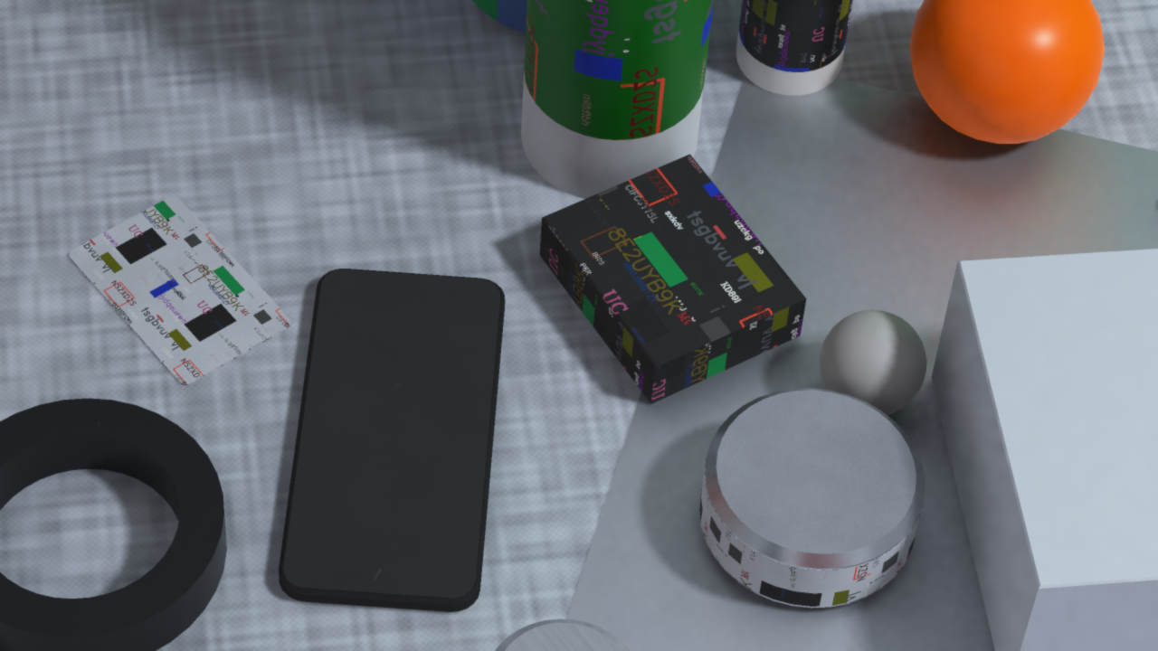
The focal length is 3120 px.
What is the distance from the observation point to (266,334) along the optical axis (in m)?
1.270

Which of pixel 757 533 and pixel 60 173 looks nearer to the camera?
pixel 757 533

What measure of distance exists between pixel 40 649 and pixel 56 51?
0.315 m

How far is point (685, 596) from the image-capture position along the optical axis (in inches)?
47.30

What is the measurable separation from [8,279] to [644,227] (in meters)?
0.262

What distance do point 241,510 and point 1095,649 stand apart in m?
0.332

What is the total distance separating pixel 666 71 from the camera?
1265mm

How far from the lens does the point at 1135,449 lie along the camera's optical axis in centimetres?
115.9

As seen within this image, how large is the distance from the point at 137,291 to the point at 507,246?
0.154 metres

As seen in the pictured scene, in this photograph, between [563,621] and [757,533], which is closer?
[563,621]

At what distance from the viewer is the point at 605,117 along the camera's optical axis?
4.201ft

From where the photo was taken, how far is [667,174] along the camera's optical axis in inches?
51.13

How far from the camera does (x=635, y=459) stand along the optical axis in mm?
1240

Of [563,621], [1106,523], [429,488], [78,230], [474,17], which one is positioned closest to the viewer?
[563,621]

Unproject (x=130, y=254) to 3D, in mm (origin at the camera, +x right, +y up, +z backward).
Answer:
(-185, 29, -1292)

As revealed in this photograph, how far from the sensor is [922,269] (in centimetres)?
130.7

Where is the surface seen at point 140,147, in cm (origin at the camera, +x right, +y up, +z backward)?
(-18.6, 7.6, -132.9)
